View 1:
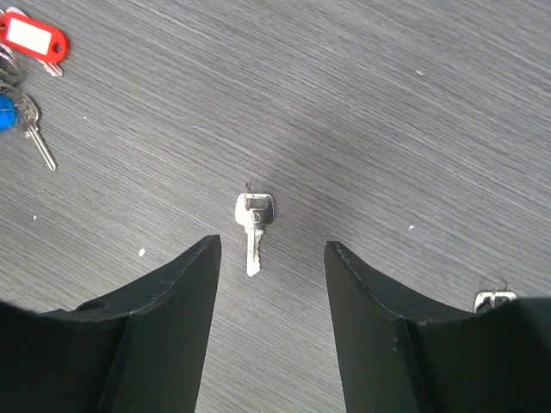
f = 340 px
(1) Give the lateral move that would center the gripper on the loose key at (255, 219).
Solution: Left: 11 mm
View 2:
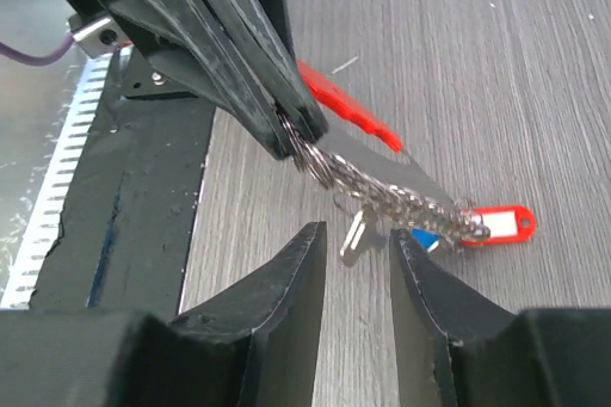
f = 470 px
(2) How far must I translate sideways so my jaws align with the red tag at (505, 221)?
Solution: Right: 80 mm
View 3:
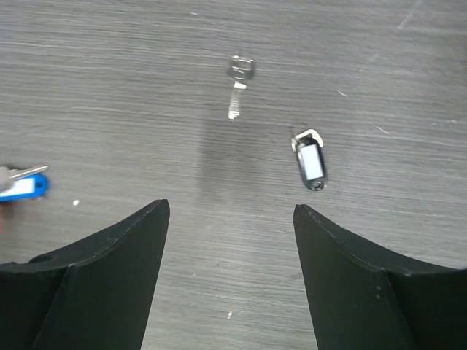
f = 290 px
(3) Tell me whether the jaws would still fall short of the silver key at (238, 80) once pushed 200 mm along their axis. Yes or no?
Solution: No
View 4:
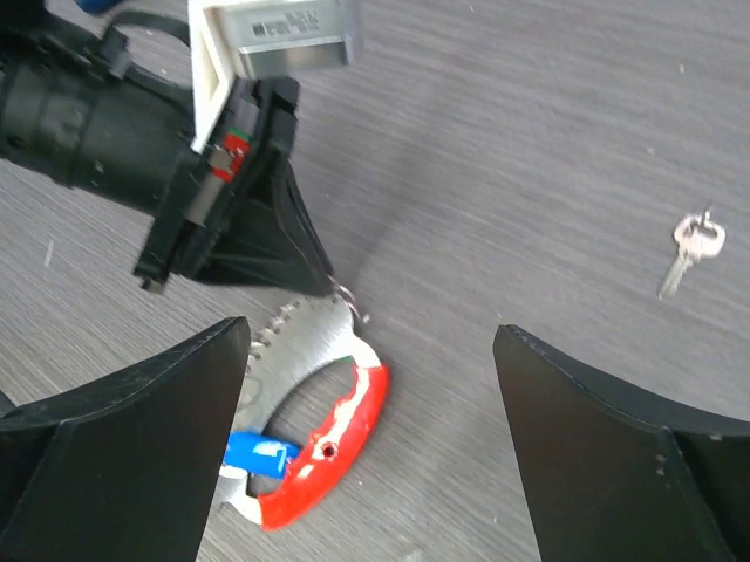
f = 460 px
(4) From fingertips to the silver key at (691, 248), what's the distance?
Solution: Approximately 214 mm
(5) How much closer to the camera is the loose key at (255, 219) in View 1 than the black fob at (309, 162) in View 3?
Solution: 39 mm
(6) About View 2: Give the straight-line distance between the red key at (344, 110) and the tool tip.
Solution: Approximately 67 mm
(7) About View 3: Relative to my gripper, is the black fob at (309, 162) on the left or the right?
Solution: Right
